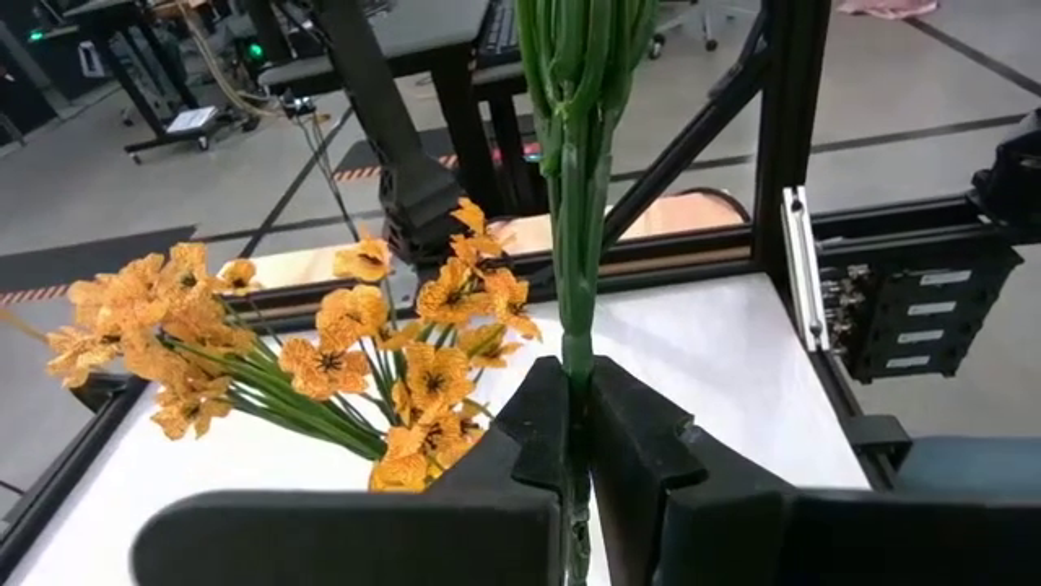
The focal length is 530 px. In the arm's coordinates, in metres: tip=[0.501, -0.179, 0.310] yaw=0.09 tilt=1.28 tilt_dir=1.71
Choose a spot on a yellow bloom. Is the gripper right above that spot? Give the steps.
Yellow bloom: pixel (331, 368)
Where the gripper would land: (573, 390)
Error right in the picture ≈ -0.102 m
Error up in the picture ≈ 0.082 m
Picture right, in the arm's axes = (cos(yaw), sin(yaw)) = (cos(0.09), sin(0.09)) = (0.996, 0.090)
Picture up, in the arm's axes = (-sin(yaw), cos(yaw)) = (-0.090, 0.996)
Move = error right × picture right + error up × picture up = -0.102 × (0.996, 0.090) + 0.082 × (-0.090, 0.996) = (-0.109, 0.072) m
New position = tip + move = (0.501, -0.179) + (-0.109, 0.072) = (0.392, -0.107) m
Length of the move = √((-0.109)² + 0.072²) = 0.131 m
Lined up (within 0.02 m)? 0.131 ≥ 0.02, so no
